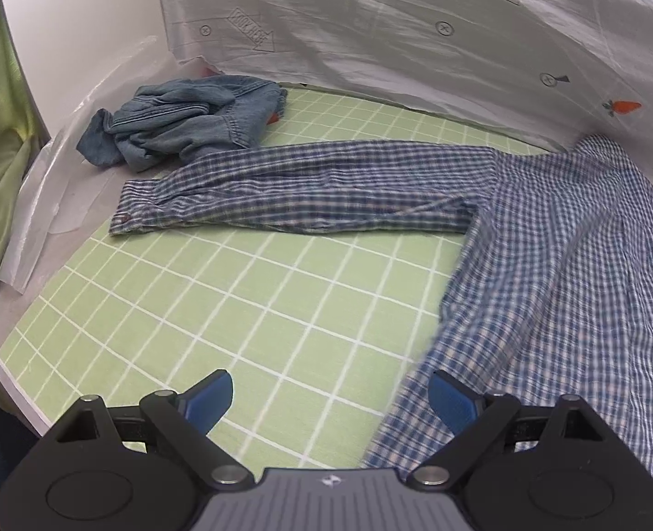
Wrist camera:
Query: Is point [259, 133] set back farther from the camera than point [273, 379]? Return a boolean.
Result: true
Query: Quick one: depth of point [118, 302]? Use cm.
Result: roughly 27.3 cm
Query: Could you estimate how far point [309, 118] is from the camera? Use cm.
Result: roughly 51.9 cm
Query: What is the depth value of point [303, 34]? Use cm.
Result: roughly 56.4 cm
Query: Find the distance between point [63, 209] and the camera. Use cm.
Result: roughly 37.8 cm
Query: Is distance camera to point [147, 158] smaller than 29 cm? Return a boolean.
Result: false
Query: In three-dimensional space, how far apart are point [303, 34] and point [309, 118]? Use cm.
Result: roughly 22.6 cm
